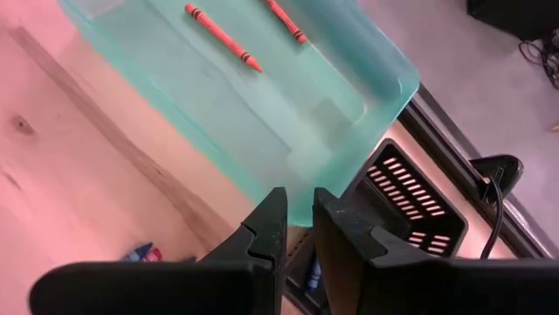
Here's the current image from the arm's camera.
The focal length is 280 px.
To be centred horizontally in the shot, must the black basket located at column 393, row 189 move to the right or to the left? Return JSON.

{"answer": "left"}

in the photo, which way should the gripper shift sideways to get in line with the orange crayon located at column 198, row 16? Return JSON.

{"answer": "left"}

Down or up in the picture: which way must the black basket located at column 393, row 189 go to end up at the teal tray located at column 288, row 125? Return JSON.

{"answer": "up"}

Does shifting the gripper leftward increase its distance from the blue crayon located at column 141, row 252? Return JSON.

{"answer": false}

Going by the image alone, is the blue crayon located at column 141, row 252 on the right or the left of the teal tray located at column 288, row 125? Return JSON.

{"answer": "left"}

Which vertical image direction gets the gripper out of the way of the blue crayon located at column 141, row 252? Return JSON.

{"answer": "up"}

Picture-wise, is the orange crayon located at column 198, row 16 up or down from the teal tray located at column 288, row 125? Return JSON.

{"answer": "up"}

